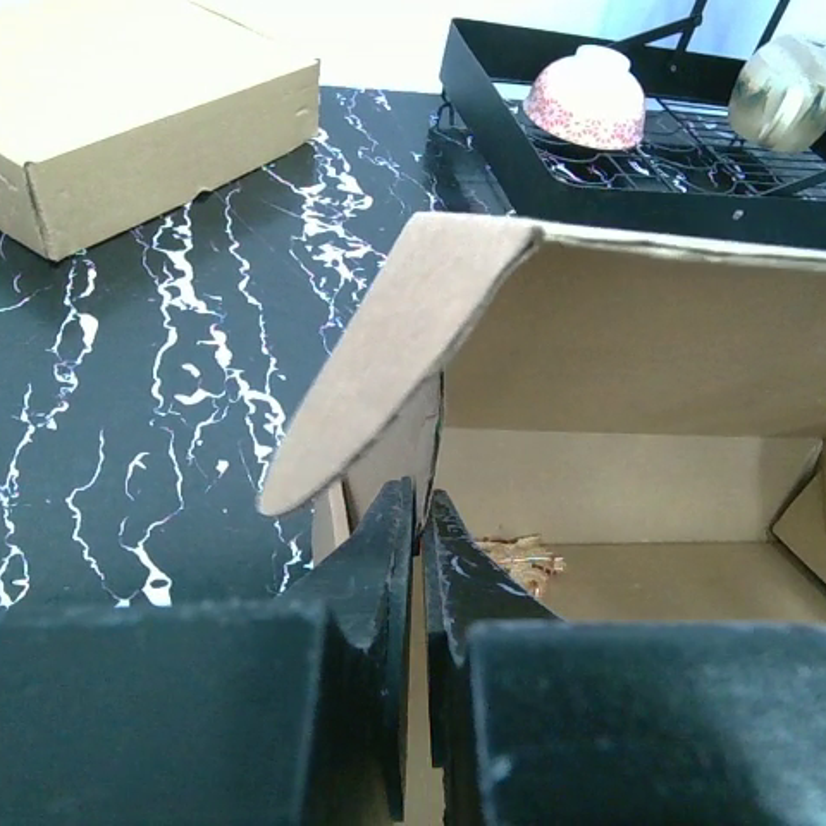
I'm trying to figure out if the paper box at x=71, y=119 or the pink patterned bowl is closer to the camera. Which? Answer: the paper box
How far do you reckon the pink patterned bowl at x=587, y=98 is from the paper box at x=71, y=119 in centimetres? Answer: 40.6 cm
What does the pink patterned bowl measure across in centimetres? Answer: 10.0 cm
